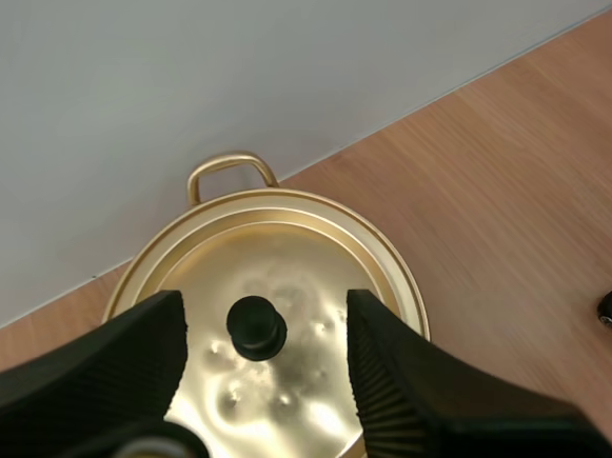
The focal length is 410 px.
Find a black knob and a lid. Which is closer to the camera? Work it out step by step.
Black knob: pixel (256, 327), depth ≈ 19.2 cm
Lid: pixel (292, 258), depth ≈ 23.2 cm
Compare the depths: 19.2 < 23.2
Closer to the camera: black knob
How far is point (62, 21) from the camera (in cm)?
16.0
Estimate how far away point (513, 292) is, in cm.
28.7
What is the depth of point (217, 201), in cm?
24.6
